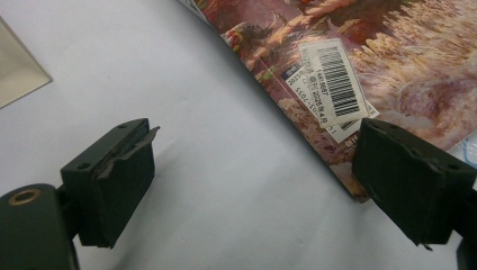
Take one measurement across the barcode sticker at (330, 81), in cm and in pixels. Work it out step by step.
True size ~ 2.6 cm
Opposite edges: (307, 89), (354, 73)
Apparent size = sqrt((354 - 307)**2 + (89 - 73)**2) = 50 px
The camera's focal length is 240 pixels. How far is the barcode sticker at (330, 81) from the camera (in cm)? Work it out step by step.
Distance from the camera = focal length * true size / apparent size = 240 * 2.6 / 50 = 12.5 cm
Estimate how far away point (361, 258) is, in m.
0.10
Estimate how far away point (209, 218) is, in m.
0.10
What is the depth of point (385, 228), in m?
0.10
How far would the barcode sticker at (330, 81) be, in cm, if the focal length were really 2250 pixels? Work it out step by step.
Distance from the camera = focal length * true size / apparent size = 2250 * 2.6 / 50 = 117.0 cm
